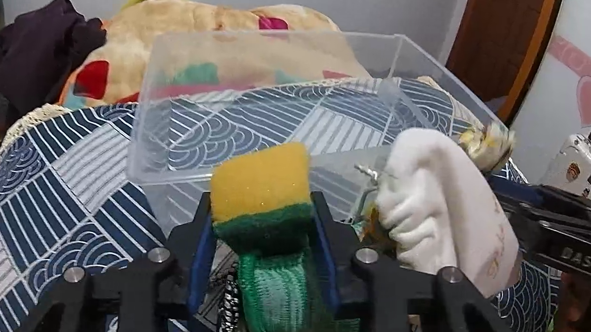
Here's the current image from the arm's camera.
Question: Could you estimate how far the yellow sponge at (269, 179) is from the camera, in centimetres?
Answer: approx. 9.9cm

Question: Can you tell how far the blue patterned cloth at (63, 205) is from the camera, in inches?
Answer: approx. 6.8in

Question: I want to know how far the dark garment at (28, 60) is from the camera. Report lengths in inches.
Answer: approx. 17.0in

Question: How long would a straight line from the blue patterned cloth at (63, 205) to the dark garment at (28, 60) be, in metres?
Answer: approx. 0.460m

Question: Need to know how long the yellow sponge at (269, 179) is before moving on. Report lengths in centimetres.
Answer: approx. 3.5cm

